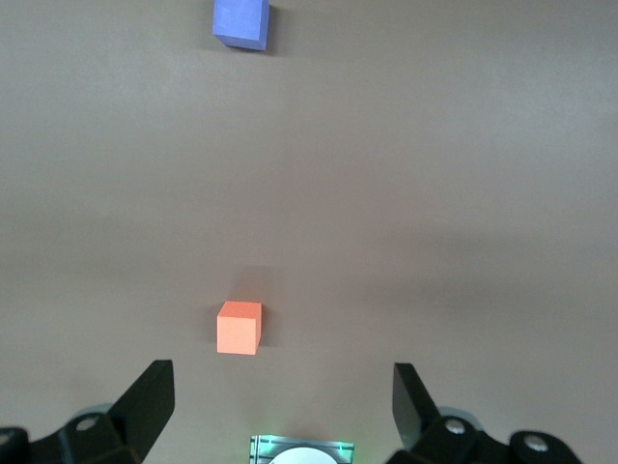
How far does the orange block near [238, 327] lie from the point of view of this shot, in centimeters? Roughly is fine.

roughly 58 cm

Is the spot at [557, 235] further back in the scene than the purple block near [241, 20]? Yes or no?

yes

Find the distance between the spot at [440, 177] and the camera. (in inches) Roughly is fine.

roughly 23 in

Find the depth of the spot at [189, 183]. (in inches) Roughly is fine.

roughly 23 in

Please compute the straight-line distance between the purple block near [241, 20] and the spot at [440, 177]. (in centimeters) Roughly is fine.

roughly 36 cm

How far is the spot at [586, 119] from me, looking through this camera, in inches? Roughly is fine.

roughly 22 in

